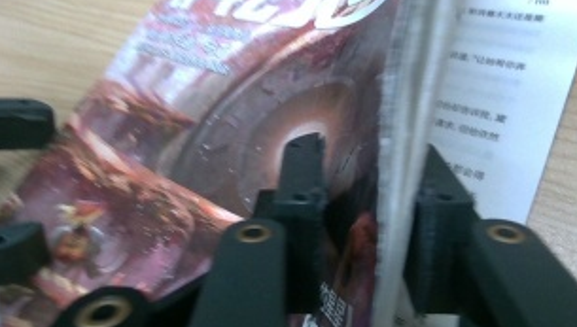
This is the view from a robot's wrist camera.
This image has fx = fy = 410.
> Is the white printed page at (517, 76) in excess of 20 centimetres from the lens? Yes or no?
no
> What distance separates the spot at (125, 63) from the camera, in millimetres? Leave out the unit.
196
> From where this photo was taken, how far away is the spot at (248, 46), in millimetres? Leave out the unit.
167
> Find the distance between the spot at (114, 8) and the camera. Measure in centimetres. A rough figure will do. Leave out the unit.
23
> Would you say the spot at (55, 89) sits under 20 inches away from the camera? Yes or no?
yes
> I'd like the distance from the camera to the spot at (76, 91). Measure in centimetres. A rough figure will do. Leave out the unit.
21
